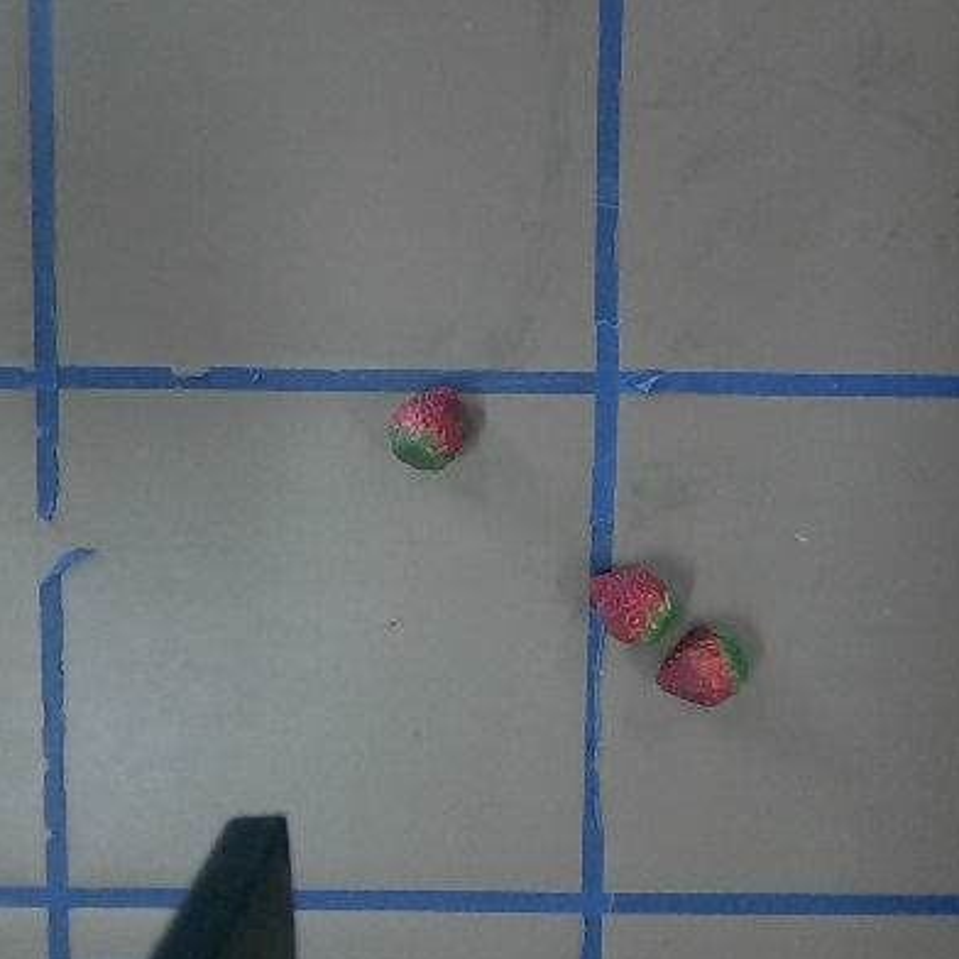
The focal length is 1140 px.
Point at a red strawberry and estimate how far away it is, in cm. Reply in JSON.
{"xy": [705, 666], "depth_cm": 47.9}
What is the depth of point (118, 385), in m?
0.495
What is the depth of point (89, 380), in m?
0.495
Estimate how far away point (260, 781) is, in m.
0.509
